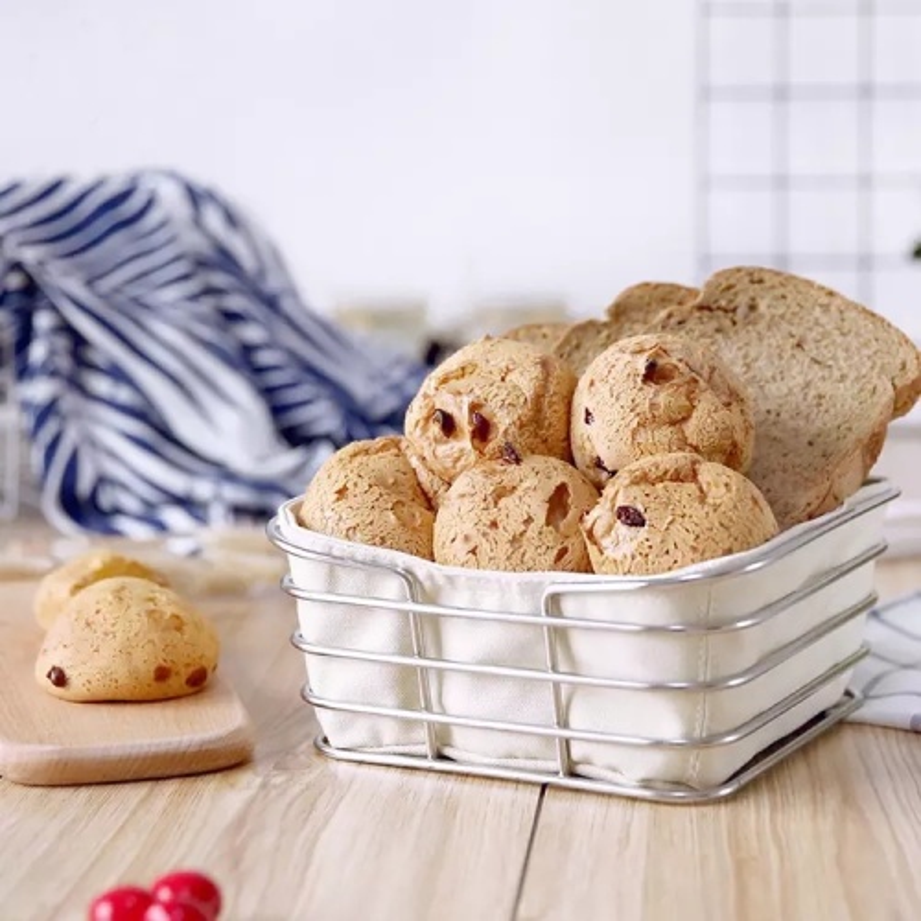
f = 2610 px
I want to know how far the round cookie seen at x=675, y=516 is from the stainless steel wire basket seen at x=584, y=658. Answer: 0.067 m.
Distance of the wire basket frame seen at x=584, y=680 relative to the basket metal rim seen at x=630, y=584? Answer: 0.048 m.
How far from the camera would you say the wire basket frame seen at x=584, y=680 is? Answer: 0.996 m.
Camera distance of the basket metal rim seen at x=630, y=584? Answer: 0.971 m.
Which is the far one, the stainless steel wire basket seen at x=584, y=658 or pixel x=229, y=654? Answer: Pixel x=229, y=654.
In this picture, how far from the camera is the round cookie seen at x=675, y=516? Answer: 0.987 m.
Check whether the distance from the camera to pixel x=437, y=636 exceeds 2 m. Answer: No.
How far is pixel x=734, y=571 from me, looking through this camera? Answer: 0.971 m.
